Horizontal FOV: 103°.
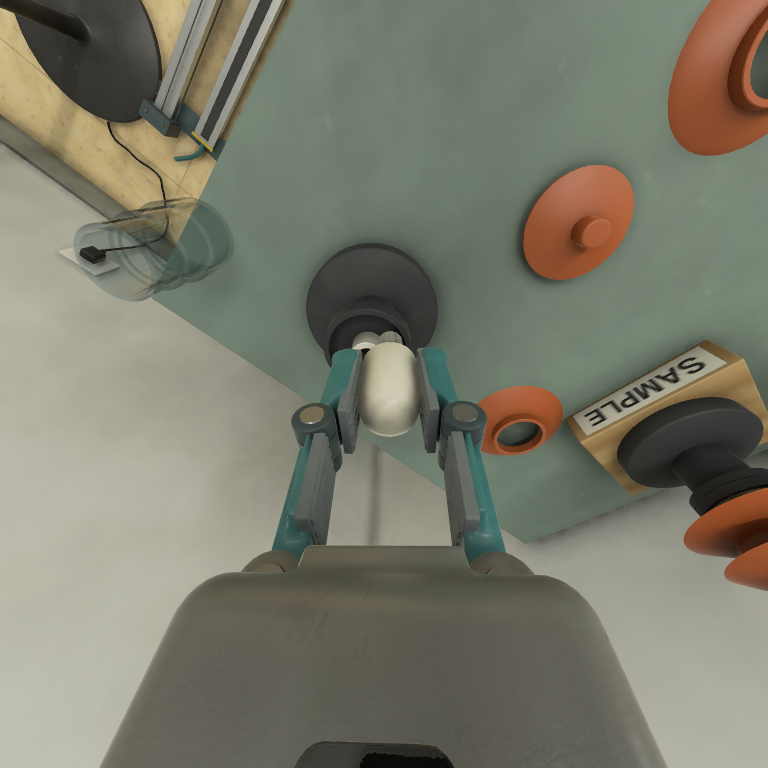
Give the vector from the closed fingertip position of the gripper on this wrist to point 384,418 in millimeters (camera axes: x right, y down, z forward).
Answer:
(-2, 12, -21)

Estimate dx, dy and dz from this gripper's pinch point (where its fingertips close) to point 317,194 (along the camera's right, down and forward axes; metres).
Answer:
(-0.054, -0.149, 0.097)

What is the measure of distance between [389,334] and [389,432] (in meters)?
0.065

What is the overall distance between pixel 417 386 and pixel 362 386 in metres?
0.023

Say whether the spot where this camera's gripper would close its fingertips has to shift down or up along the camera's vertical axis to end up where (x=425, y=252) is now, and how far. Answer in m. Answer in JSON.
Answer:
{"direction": "up", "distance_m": 0.114}

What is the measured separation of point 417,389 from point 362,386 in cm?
2.3

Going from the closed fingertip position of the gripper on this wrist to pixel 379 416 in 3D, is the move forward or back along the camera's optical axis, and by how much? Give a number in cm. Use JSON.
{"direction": "back", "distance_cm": 2.1}

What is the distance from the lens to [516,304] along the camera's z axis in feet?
0.923

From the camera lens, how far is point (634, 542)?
1.450 feet

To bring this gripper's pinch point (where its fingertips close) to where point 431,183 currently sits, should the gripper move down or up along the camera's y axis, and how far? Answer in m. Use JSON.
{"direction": "up", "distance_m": 0.154}

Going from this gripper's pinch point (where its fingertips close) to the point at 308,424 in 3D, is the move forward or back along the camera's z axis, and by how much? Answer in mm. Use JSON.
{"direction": "back", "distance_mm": 37}

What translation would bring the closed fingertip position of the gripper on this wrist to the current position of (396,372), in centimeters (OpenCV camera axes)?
(0.3, -0.6, -1.4)

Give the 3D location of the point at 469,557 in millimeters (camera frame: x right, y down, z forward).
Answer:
(21, 42, 73)

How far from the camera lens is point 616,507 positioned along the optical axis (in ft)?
1.531

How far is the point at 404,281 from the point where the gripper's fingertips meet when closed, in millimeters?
143

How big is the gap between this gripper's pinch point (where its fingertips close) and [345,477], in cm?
87.2

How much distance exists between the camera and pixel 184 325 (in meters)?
0.860

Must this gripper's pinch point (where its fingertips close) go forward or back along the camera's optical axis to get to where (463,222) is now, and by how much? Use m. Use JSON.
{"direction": "forward", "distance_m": 0.106}

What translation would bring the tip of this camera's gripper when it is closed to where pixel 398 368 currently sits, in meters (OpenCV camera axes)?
(0.004, -0.008, -0.011)

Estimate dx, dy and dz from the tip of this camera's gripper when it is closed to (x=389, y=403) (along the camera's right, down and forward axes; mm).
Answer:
(0, 6, -22)
